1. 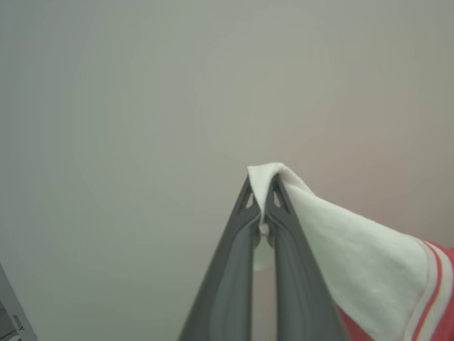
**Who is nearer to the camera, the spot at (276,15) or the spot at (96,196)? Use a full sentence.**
Of the spot at (276,15) and the spot at (96,196), the camera is closer to the spot at (276,15).

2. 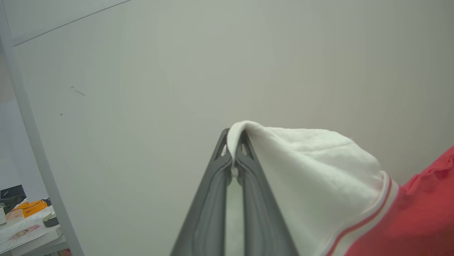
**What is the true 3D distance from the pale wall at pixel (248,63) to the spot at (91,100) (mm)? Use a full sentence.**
The distance from the pale wall at pixel (248,63) to the spot at (91,100) is 326 mm.

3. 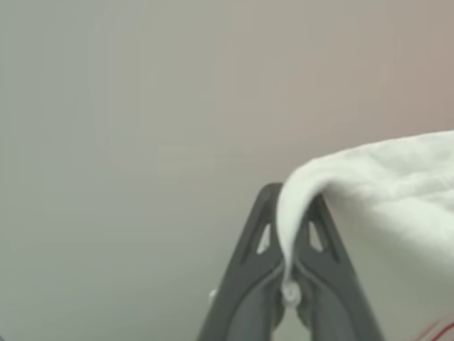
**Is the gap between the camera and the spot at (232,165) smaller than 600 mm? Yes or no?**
yes

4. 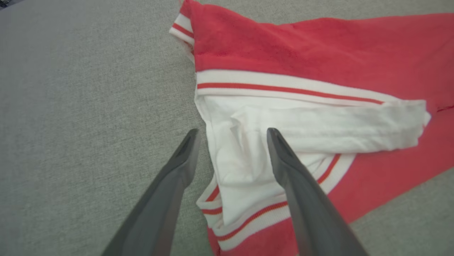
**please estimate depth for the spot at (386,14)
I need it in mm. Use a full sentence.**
The distance from the camera to the spot at (386,14) is 175 mm.

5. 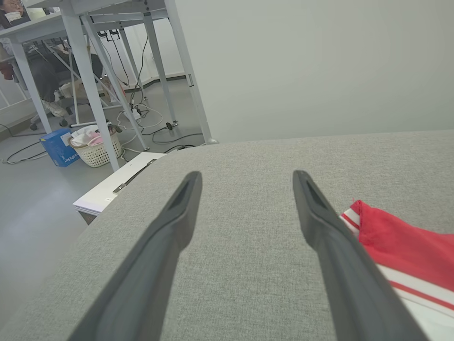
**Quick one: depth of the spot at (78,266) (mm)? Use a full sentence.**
The camera is separated from the spot at (78,266) by 291 mm.

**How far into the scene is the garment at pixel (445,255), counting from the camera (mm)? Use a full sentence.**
The camera is separated from the garment at pixel (445,255) by 162 mm.

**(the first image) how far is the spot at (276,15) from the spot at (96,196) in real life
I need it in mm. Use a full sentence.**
In the real scene, the spot at (96,196) and the spot at (276,15) are separated by 304 mm, point to point.

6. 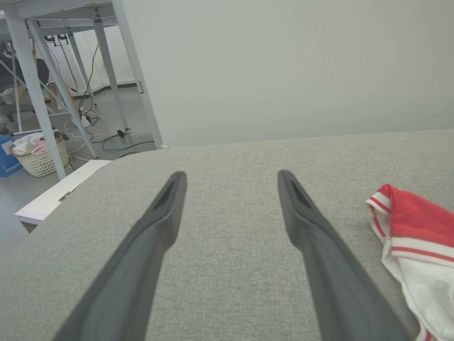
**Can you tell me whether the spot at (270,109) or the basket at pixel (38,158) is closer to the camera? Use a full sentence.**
Between the spot at (270,109) and the basket at pixel (38,158), the one that comes first in depth is the spot at (270,109).

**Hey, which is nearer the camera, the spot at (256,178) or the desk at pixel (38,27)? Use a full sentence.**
Of the spot at (256,178) and the desk at pixel (38,27), the lower depth value goes to the spot at (256,178).

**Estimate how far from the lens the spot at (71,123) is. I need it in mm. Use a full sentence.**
Seen from the camera, the spot at (71,123) lies at a depth of 1922 mm.

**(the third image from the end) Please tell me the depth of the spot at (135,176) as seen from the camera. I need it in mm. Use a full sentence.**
Relative to the camera, the spot at (135,176) sits at a depth of 122 mm.

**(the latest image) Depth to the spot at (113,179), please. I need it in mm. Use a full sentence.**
Along the camera's viewing axis, the spot at (113,179) is 414 mm out.

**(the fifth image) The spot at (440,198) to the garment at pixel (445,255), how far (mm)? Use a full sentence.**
A straight line from the spot at (440,198) to the garment at pixel (445,255) would be 104 mm long.

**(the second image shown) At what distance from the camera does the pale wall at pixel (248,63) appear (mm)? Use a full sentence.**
From where the picture was taken, the pale wall at pixel (248,63) is about 333 mm away.

